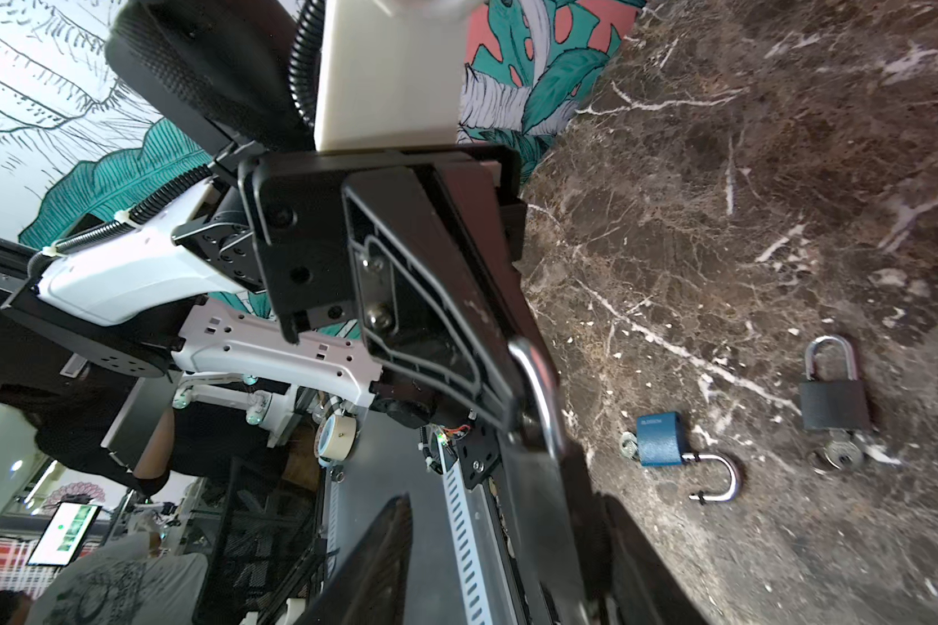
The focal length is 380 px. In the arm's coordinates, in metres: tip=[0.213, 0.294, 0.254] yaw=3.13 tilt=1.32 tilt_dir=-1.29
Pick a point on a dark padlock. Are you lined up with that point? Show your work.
Dark padlock: at (834, 401)
Going straight down, the gripper lands at: (803, 588)
Offset right in the image: about 0.061 m
Offset up in the image: about 0.081 m
Image right, in the arm's axes = (cos(yaw), sin(yaw)) = (cos(3.13), sin(3.13)) = (-1.000, 0.012)
Image up, in the arm's axes = (-sin(yaw), cos(yaw)) = (-0.012, -1.000)
Move = offset right * image right + offset up * image up = 0.061 * (-1.000, 0.012) + 0.081 * (-0.012, -1.000) = (-0.062, -0.080) m
Goal = tip + move = (0.213, 0.294) + (-0.062, -0.080) = (0.151, 0.214) m
Length of the move = sqrt((-0.062)^2 + (-0.080)^2) = 0.101 m
Lined up (within 0.02 m)? 0.101 >= 0.02, so no
